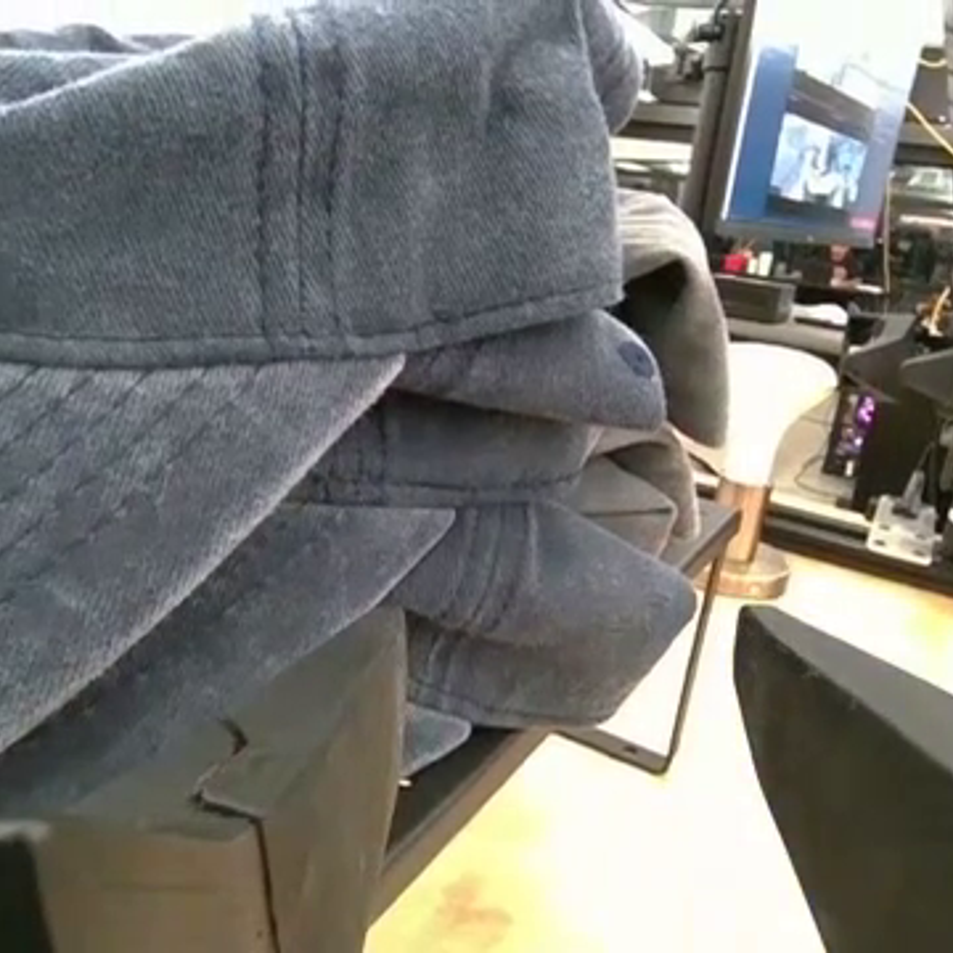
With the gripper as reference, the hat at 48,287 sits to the left.
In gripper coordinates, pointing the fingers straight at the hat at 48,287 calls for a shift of 0.069m to the left and 0.041m up.
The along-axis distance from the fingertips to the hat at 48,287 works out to 0.019m.
